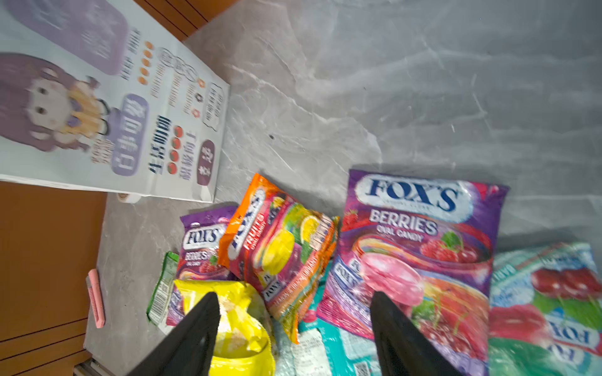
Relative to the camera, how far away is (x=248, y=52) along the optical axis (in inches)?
15.22

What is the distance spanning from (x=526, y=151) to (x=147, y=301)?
0.60 metres

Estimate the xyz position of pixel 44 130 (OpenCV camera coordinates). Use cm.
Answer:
(-21.2, -4.1, 17.9)

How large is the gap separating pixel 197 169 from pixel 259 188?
0.11 metres

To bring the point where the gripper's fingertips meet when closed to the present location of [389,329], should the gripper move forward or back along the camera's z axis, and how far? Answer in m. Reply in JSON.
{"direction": "back", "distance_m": 0.018}

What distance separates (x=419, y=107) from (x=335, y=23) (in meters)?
0.17

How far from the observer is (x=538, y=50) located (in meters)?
0.19

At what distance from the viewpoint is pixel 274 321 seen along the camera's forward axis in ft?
0.81

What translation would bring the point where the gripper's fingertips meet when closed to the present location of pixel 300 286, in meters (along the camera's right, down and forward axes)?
(0.008, 0.055, 0.135)

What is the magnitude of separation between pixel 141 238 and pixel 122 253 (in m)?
0.09

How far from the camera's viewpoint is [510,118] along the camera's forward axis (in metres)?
0.19

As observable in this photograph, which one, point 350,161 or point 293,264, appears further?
point 350,161

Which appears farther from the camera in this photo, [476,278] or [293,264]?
[293,264]

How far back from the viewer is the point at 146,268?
0.45 m

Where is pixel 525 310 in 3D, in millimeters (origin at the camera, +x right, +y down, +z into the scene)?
(164, 85, 149)

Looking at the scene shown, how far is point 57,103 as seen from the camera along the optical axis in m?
0.18

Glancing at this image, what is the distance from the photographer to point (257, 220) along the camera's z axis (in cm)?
27.3

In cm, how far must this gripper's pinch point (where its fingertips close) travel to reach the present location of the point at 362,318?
13.4

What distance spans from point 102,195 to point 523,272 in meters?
0.84

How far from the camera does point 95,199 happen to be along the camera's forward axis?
23.12 inches

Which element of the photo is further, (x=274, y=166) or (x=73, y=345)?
(x=73, y=345)

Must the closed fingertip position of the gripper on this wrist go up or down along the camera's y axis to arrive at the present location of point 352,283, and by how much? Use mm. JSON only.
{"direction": "down", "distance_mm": 41}

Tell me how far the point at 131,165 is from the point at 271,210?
0.17 meters

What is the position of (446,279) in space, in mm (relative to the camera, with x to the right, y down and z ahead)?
(119, 71, 164)

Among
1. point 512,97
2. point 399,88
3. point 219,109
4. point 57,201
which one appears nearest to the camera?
point 512,97

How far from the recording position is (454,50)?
0.22 metres

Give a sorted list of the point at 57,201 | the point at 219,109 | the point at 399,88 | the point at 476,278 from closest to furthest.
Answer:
the point at 476,278 → the point at 399,88 → the point at 219,109 → the point at 57,201
